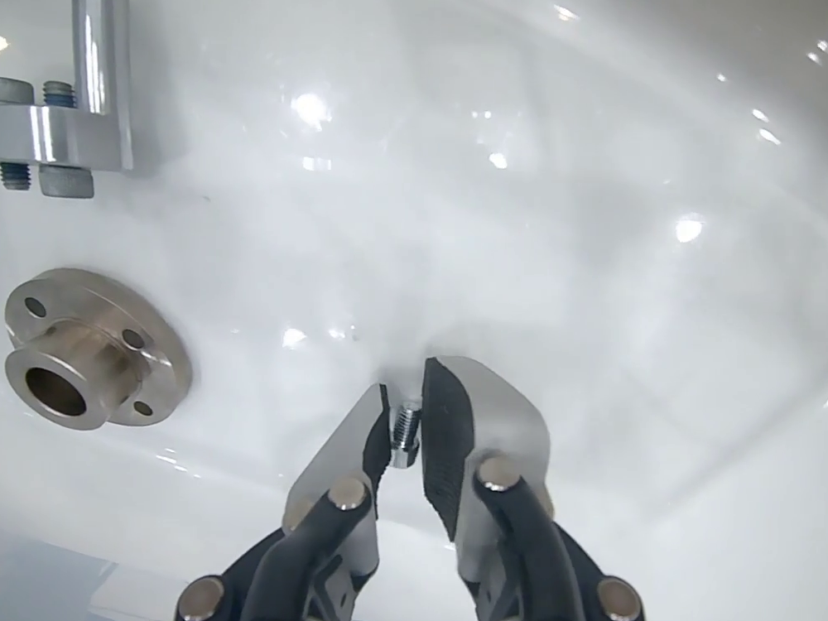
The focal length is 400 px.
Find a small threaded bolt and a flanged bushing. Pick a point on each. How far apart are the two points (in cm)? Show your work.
Small threaded bolt: pixel (406, 424), depth ≈ 12.8 cm
Flanged bushing: pixel (93, 358), depth ≈ 11.3 cm
Gap across the image ≈ 9.3 cm
Depth gap = 12.8 - 11.3 = 1.5 cm
Distance = √(gap across the image² + depth gap²) = √(9.3² + 1.5²) = 9.4 cm
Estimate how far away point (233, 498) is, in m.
0.189
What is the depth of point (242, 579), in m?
0.073
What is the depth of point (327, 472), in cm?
9.3
